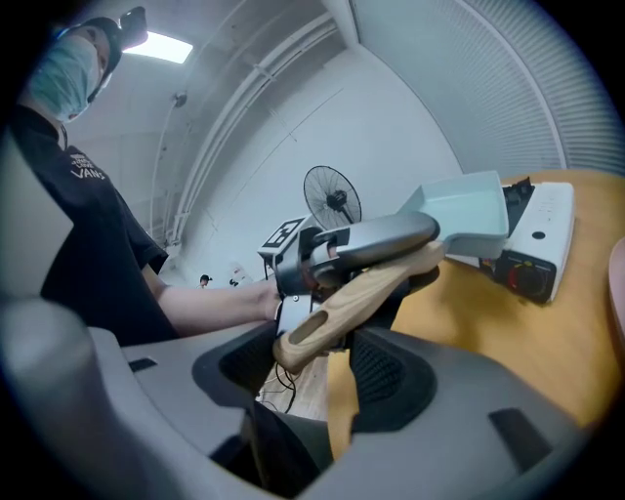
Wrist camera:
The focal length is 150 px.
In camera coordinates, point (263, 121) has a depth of 177.6 cm.
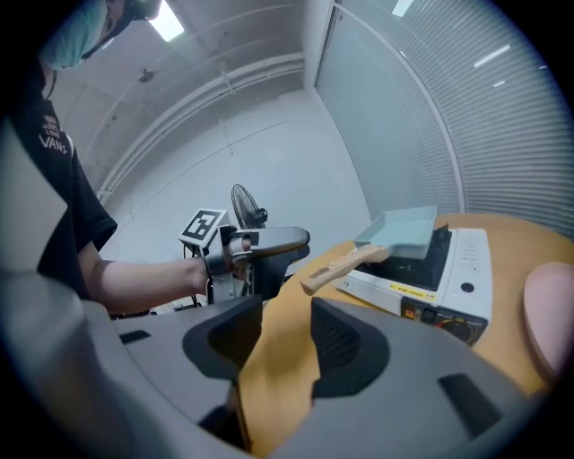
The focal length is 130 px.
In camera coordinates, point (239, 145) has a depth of 175.5 cm.
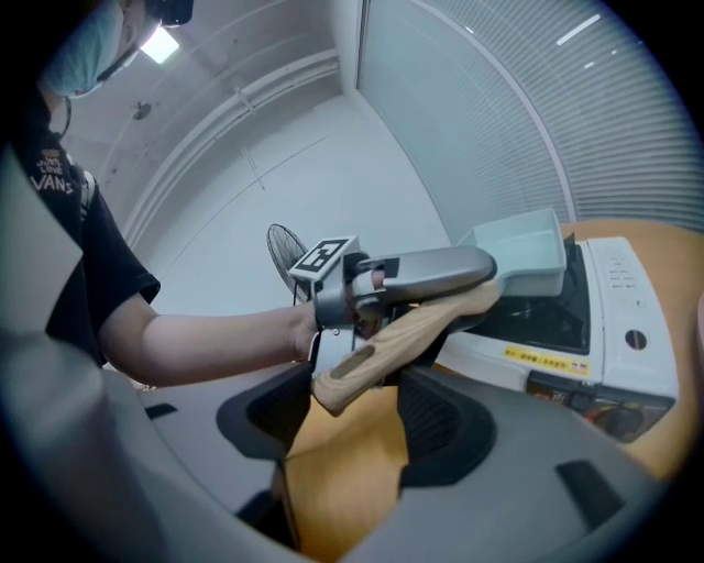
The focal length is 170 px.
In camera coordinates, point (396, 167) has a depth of 148.9 cm.
